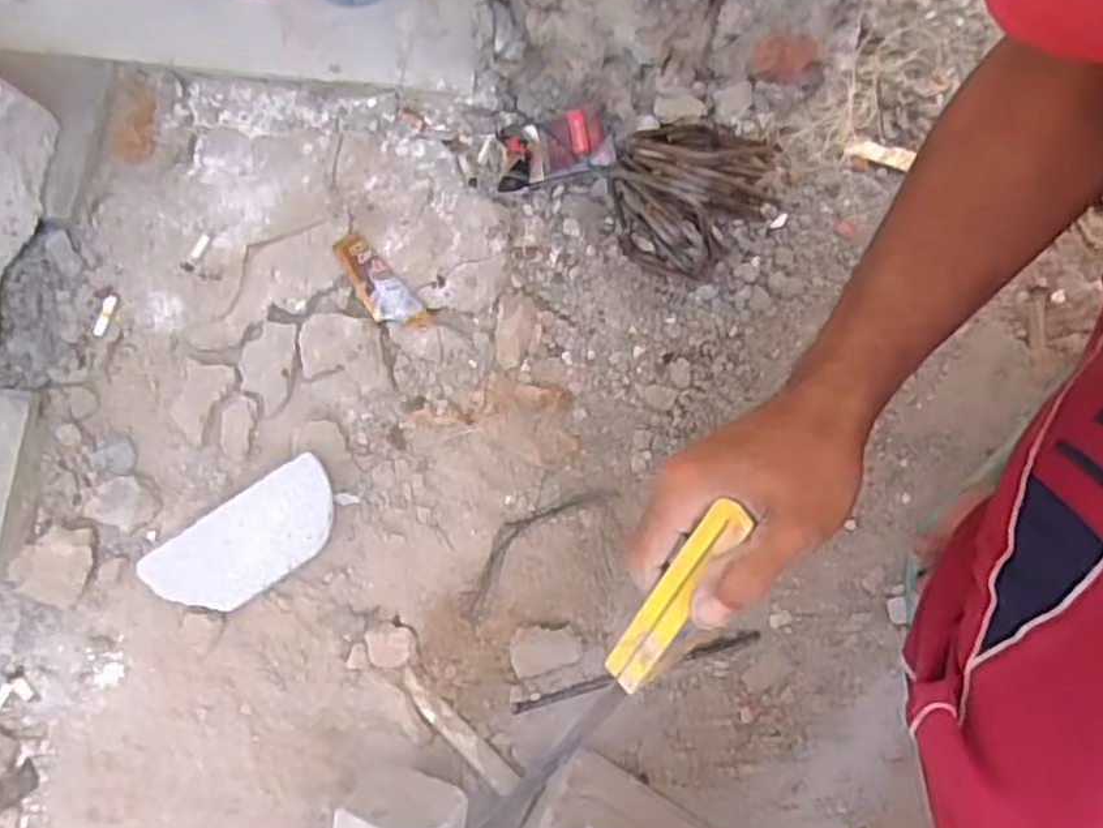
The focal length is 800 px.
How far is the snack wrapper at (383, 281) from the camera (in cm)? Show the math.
Endpoints: (343, 235), (420, 326)
Physical span ≈ 10.1 cm
Span in the image = √((420 - 343)² + (326 - 235)²) = 119 px
Depth = focal length × physical span / span in the image = 800 × 10.1 / 119 = 67.9 cm
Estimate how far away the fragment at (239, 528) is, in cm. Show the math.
Endpoints: (149, 590), (328, 475)
Physical span ≈ 17.0 cm
Span in the image = √((328 - 149)² + (590 - 475)²) = 213 px
Depth = focal length × physical span / span in the image = 800 × 17.0 / 213 = 63.8 cm
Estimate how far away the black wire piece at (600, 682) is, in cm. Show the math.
Endpoints: (511, 706), (760, 634)
Physical span ≈ 21.0 cm
Span in the image = √((760 - 511)² + (706 - 634)²) = 259 px
Depth = focal length × physical span / span in the image = 800 × 21.0 / 259 = 64.9 cm
